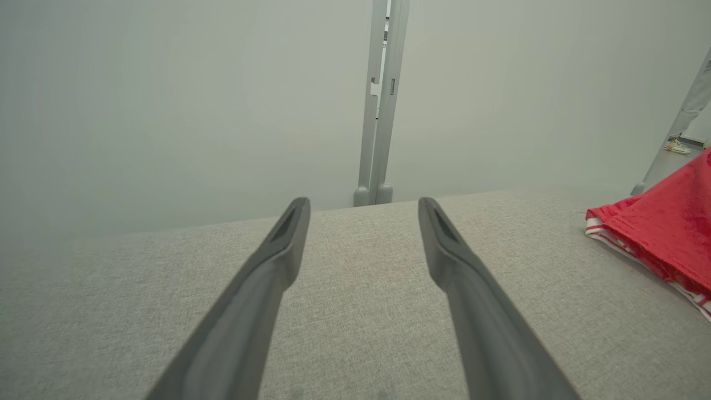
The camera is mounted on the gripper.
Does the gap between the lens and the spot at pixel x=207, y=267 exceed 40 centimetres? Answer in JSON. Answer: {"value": false}
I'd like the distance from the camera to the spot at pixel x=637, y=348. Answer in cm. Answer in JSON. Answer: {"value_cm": 18.4}
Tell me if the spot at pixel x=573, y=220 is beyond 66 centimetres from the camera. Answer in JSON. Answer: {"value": false}
